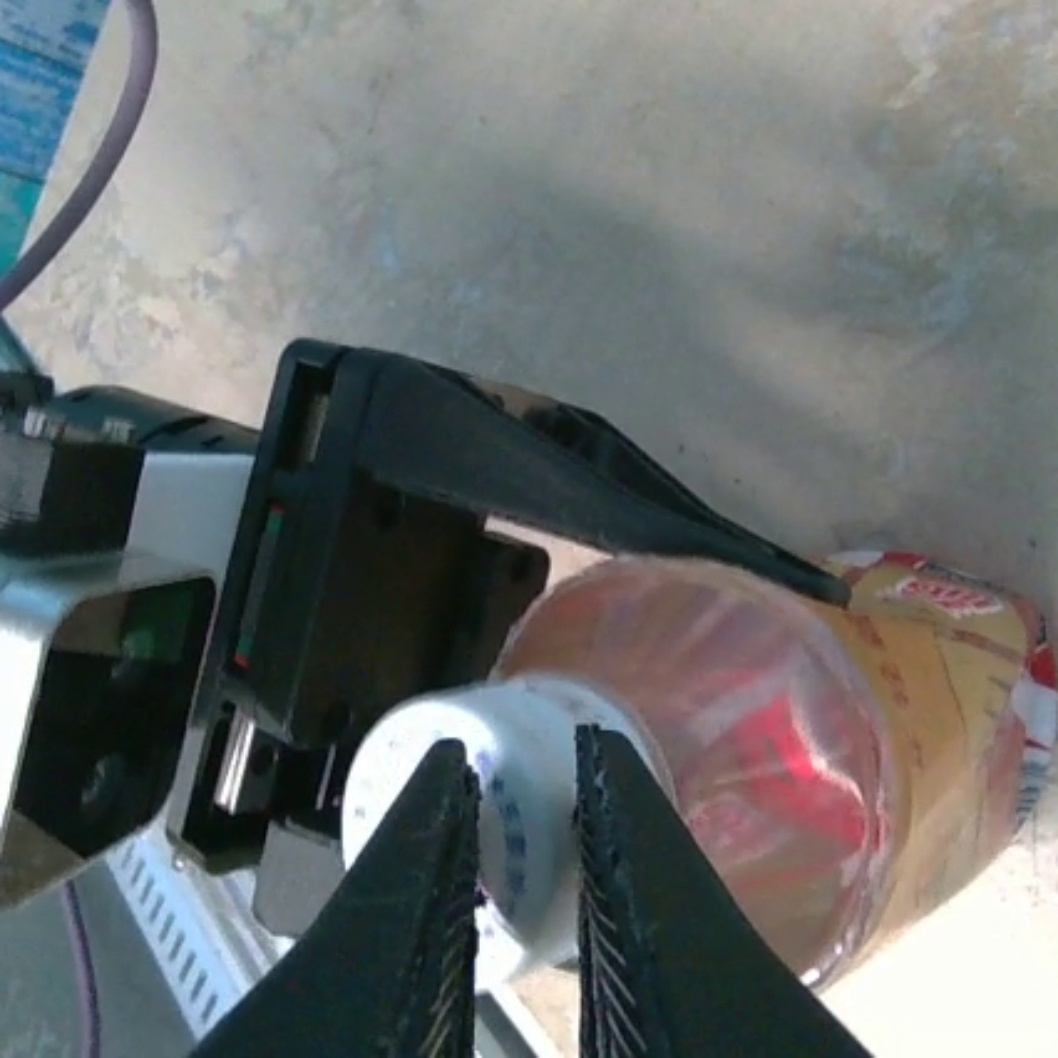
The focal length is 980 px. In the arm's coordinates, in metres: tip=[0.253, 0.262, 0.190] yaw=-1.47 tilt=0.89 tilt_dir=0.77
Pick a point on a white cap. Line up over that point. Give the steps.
White cap: at (517, 723)
Where the gripper would land: (534, 786)
Error right in the picture ~ -0.003 m
Error up in the picture ~ 0.005 m
Picture right, in the arm's axes = (cos(yaw), sin(yaw)) = (cos(-1.47), sin(-1.47)) = (0.101, -0.995)
Picture up, in the arm's axes = (-sin(yaw), cos(yaw)) = (0.995, 0.101)
Move = error right * picture right + error up * picture up = -0.003 * (0.101, -0.995) + 0.005 * (0.995, 0.101) = (0.005, 0.003) m
Target = tip + move = (0.253, 0.262) + (0.005, 0.003) = (0.258, 0.265) m
Length of the move = sqrt(0.005**2 + 0.003**2) = 0.006 m
Lined up before moving (within 0.02 m)? 0.006 < 0.02, so yes
